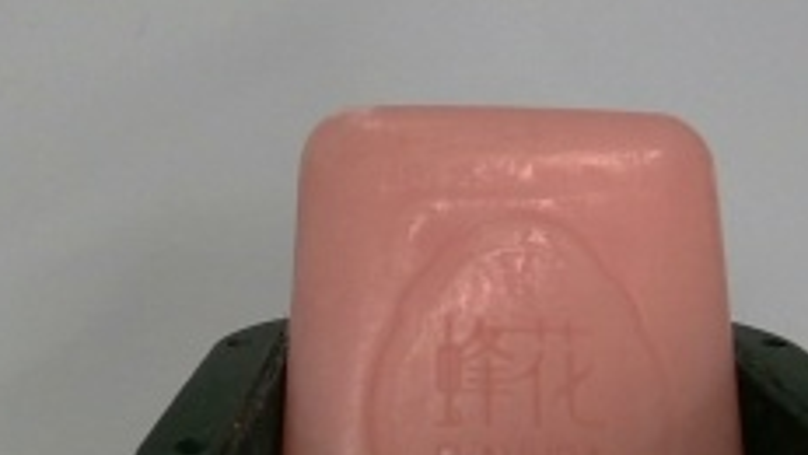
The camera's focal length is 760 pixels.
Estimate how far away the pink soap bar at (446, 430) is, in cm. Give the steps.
True span ≈ 4.9 cm
Endpoints: (285, 430), (736, 430)
Span in the image = 736 - 285 = 451 px
Depth = focal length × true span / span in the image = 760 × 4.9 / 451 = 8.3 cm
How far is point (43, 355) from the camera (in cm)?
16.8
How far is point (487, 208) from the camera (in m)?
0.083
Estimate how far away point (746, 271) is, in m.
0.185
